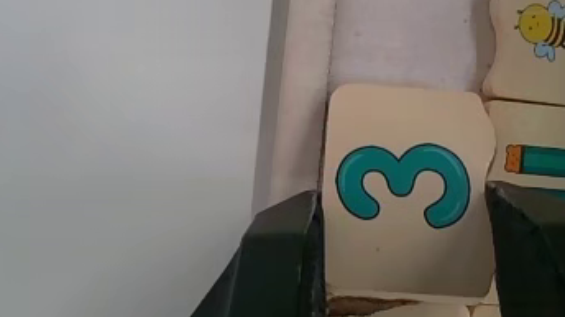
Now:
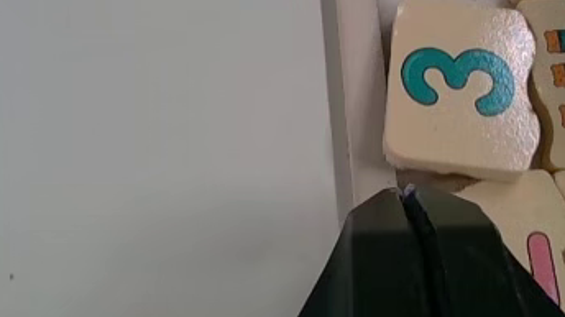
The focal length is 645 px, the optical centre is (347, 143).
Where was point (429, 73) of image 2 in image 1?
[369, 178]
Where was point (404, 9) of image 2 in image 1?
[356, 90]
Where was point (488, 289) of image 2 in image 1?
on the gripper
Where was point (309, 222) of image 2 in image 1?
out of view
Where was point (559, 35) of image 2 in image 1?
[522, 151]
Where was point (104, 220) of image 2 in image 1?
out of view
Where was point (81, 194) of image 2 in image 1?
out of view
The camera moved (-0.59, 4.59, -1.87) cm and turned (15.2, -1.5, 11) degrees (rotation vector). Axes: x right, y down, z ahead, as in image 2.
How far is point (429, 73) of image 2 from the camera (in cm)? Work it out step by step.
In image 1: (369, 178)
Lens distortion: small
Corrected for the turn = (369, 178) rotated by (-15.2, 1.5, -11) degrees = (411, 349)
Parallax in y = 349 - 73 = 276 px
Pixels from centre = 349 - 143 = 206 px
Depth = (focal length * move down - pixels from centre * move ahead) / parallax = (645 * 4.59 - 206 * (-1.87)) / 276 = (2960.55 - (-385.22)) / 276 = 3345.77 / 276 = 12.1 cm
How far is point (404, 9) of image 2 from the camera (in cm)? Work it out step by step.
In image 1: (356, 90)
Lens distortion: small
Corrected for the turn = (356, 90) rotated by (-15.2, 1.5, -11) degrees = (379, 259)
Parallax in y = 259 - 9 = 250 px
Pixels from centre = 259 - 143 = 116 px
Depth = (focal length * move down - pixels from centre * move ahead) / parallax = (645 * 4.59 - 116 * (-1.87)) / 250 = (2960.55 - (-216.92)) / 250 = 3177.47 / 250 = 12.7 cm
